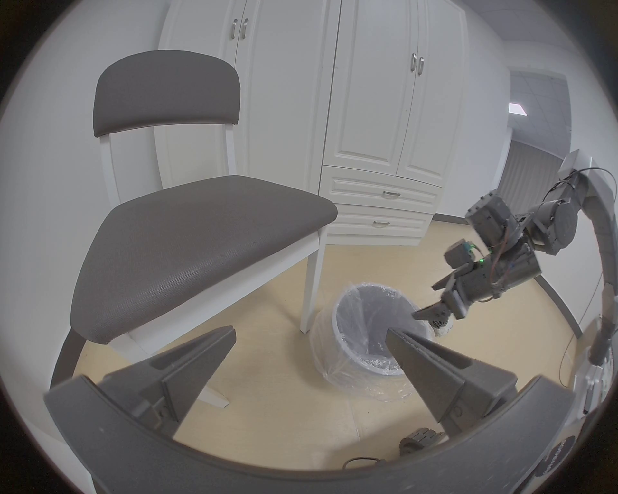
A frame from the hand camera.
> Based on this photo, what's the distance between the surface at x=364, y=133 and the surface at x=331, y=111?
17.8 cm
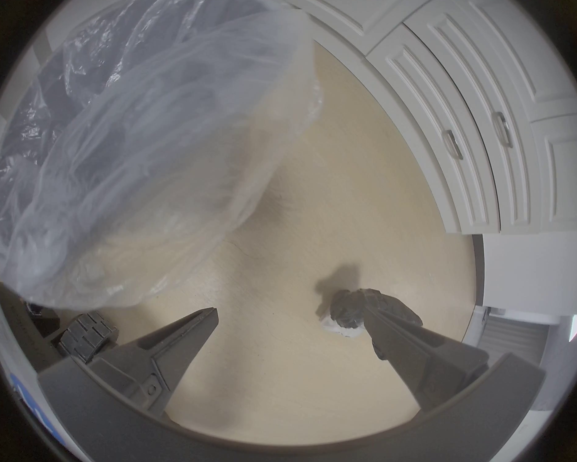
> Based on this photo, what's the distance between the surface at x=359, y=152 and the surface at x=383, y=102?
29.8 cm
